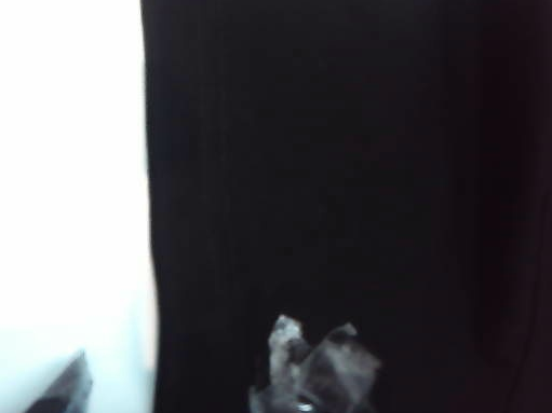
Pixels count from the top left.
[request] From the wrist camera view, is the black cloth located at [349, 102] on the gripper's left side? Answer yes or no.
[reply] no
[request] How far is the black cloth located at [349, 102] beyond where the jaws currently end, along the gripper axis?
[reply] 8.7 centimetres or so.
